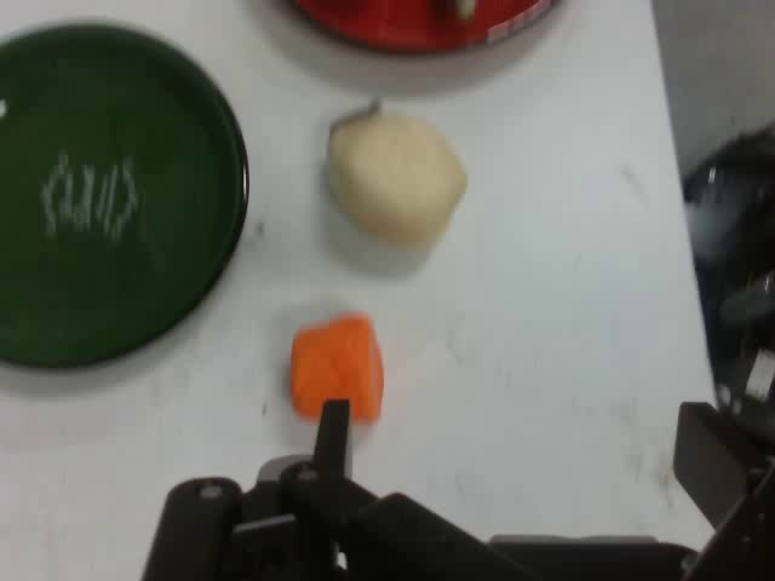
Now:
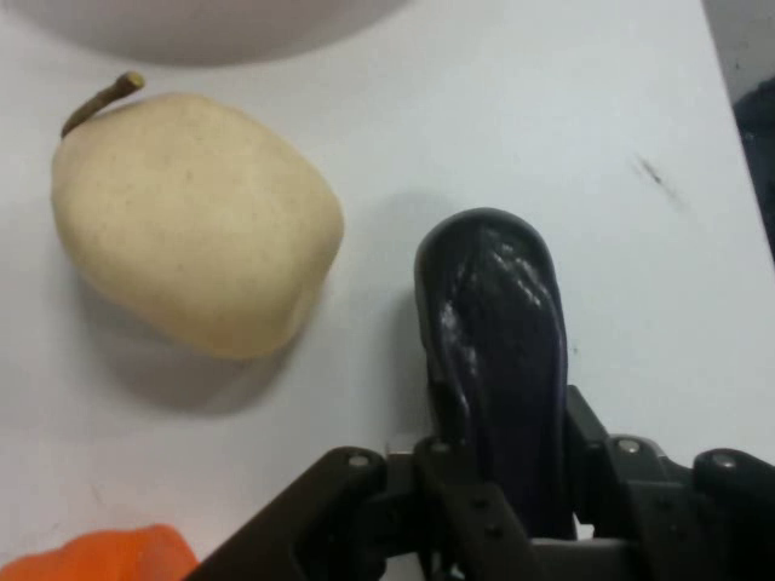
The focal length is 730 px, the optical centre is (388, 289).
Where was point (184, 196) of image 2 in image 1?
[400, 160]
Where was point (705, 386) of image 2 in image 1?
[644, 286]
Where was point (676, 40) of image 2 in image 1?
[645, 105]
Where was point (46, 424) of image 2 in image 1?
[301, 275]
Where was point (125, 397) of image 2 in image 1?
[341, 266]
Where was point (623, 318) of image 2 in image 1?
[603, 248]
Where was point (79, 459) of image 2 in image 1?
[317, 294]
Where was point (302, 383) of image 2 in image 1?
[432, 267]
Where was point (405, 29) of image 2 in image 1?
[499, 88]
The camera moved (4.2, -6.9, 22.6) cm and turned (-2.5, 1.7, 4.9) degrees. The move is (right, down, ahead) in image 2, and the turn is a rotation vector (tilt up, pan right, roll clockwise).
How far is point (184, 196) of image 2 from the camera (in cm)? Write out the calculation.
Same point in image 1: (400, 160)
Lens distortion: small
Without the rotation = (400, 160) rotated by (2.5, -1.7, -4.9) degrees = (366, 127)
Parallax in x = 366 - 184 = 182 px
Pixels from centre = 366 - 388 = -22 px
Depth = (focal length * move right - pixels from centre * move ahead) / parallax = (730 * 4.2 - (-22) * 22.6) / 182 = (3066 - (-497.2)) / 182 = 3563.2 / 182 = 19.6 cm
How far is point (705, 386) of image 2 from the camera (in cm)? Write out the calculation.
Same point in image 1: (644, 286)
Lens distortion: small
Without the rotation = (644, 286) rotated by (2.5, -1.7, -4.9) degrees = (618, 234)
Parallax in y = 234 - 386 = -152 px
Pixels from centre = 234 - 289 = -55 px
Depth = (focal length * move down - pixels from centre * move ahead) / parallax = (730 * (-6.9) - (-55) * 22.6) / (-152) = (-5037 - (-1243)) / (-152) = -3794 / (-152) = 25.0 cm
